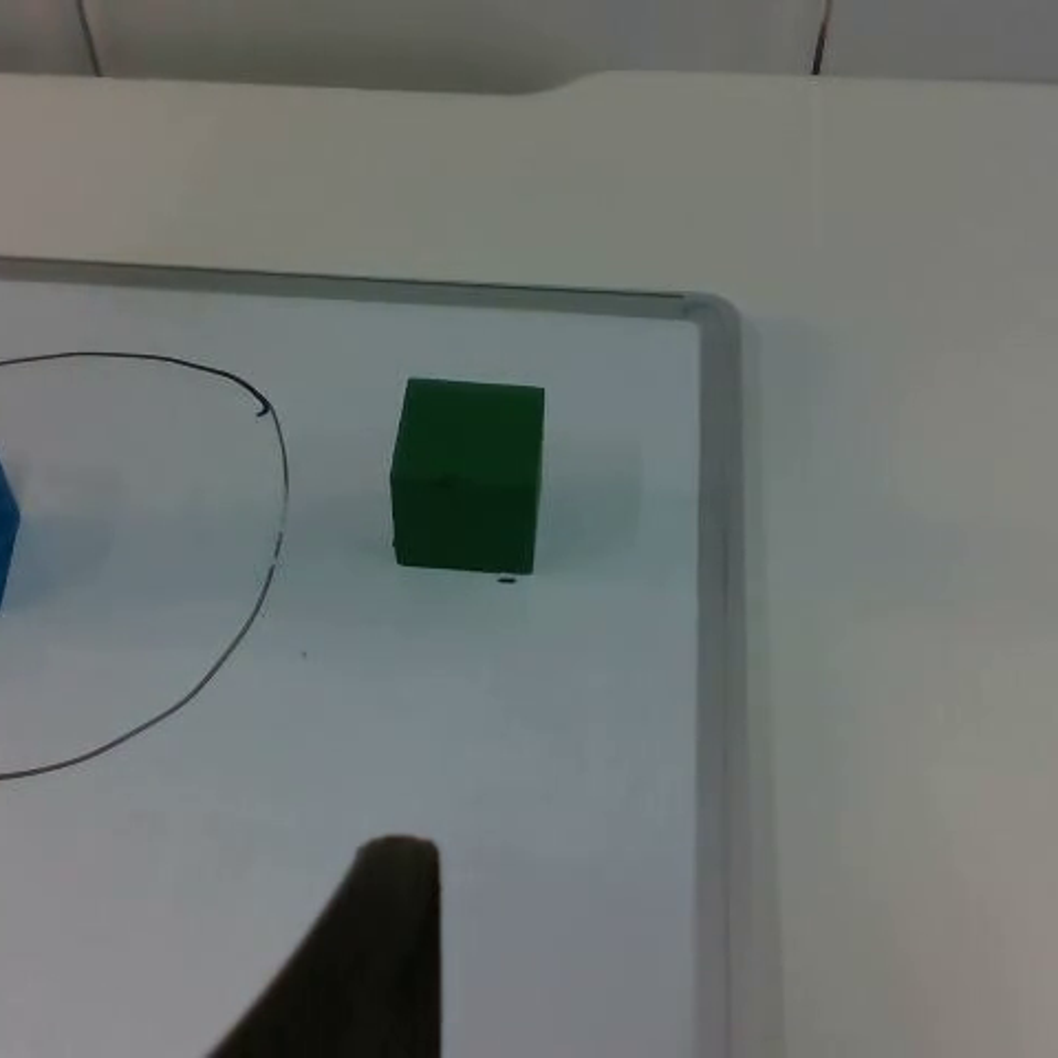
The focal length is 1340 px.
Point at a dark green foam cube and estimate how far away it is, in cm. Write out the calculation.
Position in the image: (468, 452)
Opposite edges: (459, 567), (473, 384)
Span in the image = √((473 - 459)² + (567 - 384)²) = 184 px
Actual span ≈ 6.6 cm
Depth = focal length · actual span / span in the image = 1340 · 6.6 / 184 = 48.1 cm
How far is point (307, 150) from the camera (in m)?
0.681
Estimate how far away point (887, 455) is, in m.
0.532
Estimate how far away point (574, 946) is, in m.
0.394
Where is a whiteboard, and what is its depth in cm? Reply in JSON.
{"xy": [111, 904], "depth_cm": 40.5}
